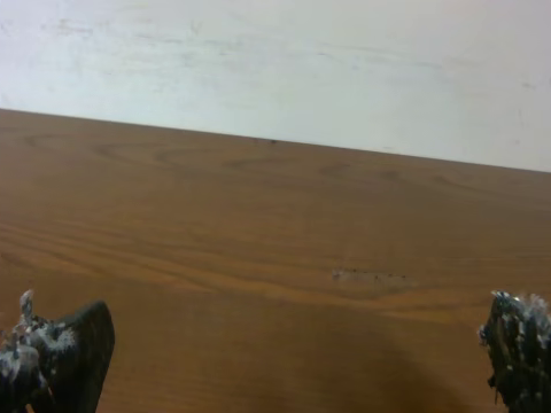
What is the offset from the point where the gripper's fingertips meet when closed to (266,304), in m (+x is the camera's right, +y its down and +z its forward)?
(-0.011, 0.049, 0.223)

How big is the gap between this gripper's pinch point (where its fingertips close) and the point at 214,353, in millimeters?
202

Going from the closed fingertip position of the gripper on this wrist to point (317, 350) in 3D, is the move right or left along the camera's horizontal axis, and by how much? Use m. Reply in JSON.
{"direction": "right", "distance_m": 0.028}

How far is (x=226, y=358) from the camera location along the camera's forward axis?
27.4 centimetres

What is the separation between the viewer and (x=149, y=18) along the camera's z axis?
0.540 meters

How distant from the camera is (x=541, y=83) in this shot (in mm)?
507

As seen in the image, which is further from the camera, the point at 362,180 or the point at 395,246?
the point at 362,180

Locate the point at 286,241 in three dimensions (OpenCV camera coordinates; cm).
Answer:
(1.2, 3.6, 39.0)

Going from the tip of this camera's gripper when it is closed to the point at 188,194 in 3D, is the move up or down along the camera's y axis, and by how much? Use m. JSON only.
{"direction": "up", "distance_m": 0.049}

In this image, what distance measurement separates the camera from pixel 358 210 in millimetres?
446

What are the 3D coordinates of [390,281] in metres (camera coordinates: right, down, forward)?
(0.109, 0.071, 0.348)

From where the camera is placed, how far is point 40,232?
38.2 centimetres

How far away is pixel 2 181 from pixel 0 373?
484mm

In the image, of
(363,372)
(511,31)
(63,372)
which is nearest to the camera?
(63,372)

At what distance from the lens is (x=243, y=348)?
11.08 inches

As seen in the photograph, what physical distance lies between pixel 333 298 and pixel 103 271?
0.678 feet

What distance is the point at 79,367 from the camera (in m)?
0.082

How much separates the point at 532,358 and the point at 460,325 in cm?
26.3

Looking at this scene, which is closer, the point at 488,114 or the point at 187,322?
the point at 187,322

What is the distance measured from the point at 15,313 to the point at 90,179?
21.2cm

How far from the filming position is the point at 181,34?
544mm

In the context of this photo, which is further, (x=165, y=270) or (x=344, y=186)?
(x=344, y=186)

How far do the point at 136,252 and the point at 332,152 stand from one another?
0.338 meters

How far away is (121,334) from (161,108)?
1.358 feet

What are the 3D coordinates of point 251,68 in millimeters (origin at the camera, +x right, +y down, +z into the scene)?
(-34, -206, 555)

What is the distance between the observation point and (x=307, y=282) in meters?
0.341

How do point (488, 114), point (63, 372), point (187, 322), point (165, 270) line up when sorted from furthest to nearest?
point (488, 114) > point (165, 270) > point (187, 322) > point (63, 372)
